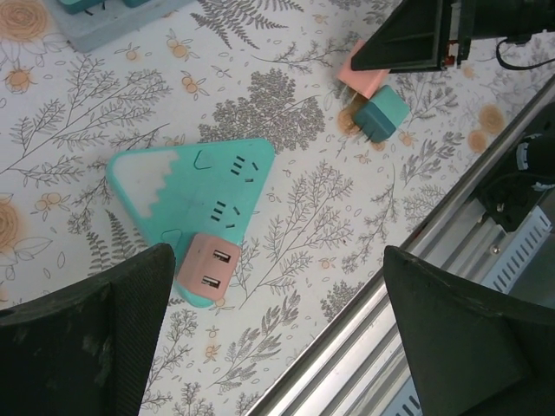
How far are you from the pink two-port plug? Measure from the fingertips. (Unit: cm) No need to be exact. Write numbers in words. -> Nine centimetres.
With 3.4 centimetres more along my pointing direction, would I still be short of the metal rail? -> Yes.
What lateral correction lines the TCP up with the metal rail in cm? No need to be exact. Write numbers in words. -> Right ten centimetres.
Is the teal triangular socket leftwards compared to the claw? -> Yes.
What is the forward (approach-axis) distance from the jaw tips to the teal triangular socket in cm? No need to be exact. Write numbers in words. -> Ten centimetres.
